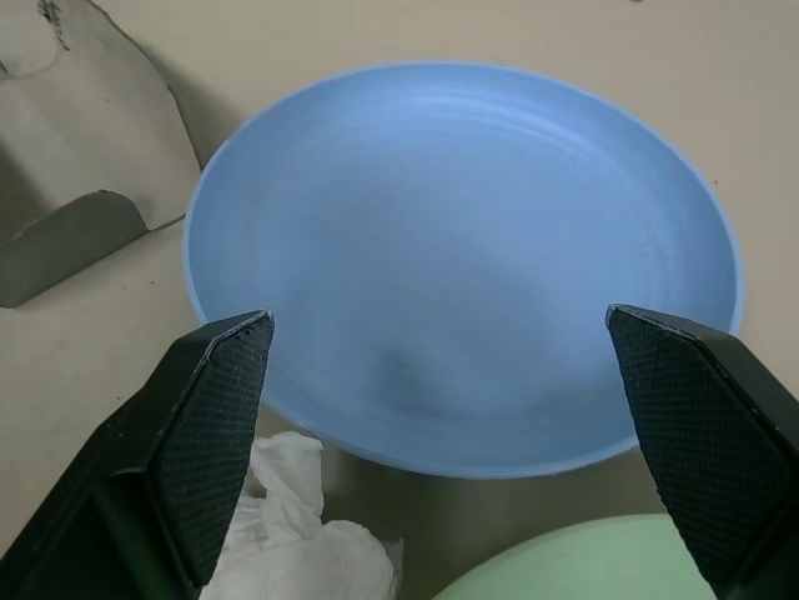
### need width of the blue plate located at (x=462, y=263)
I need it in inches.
Maybe 7.3 in.

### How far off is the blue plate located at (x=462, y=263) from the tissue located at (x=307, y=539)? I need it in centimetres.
Straight line: 11.7 cm.

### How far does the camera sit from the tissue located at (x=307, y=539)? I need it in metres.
The depth is 0.114 m.

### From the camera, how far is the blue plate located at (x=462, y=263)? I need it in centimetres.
The blue plate located at (x=462, y=263) sits about 19.5 cm away.

